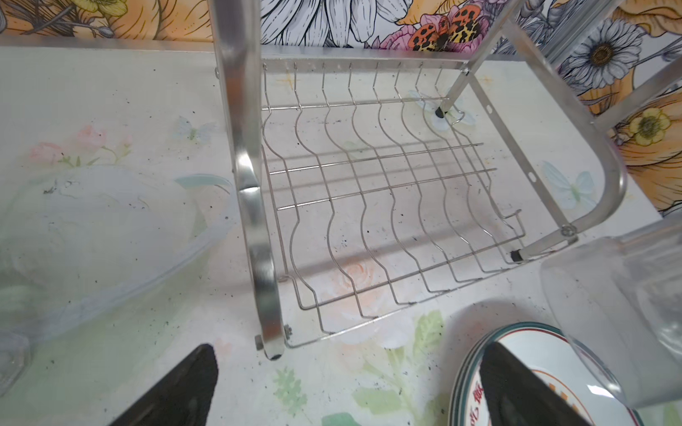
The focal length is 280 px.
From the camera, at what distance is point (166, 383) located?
0.261ft

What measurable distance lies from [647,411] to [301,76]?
0.567 meters

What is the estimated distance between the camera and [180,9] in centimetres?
36.9

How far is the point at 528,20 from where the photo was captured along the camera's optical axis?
54.8 cm

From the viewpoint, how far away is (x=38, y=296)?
23.5 cm

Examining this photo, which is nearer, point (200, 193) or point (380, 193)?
point (200, 193)

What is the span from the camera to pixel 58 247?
251 millimetres

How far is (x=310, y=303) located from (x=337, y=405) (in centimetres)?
8.3

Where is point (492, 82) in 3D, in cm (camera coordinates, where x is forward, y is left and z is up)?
(52.0, -29.0, 23.5)

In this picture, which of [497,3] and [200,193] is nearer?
[200,193]

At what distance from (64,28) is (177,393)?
19.17 inches

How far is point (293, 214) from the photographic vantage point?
31.3cm

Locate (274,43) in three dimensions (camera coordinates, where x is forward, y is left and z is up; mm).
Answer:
(443, 106, 254)

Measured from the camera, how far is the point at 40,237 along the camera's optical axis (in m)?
0.251

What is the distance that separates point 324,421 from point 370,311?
93 mm

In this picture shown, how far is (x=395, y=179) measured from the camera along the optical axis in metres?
0.365

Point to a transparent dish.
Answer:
(88, 241)

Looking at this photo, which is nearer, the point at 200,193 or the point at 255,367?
the point at 255,367
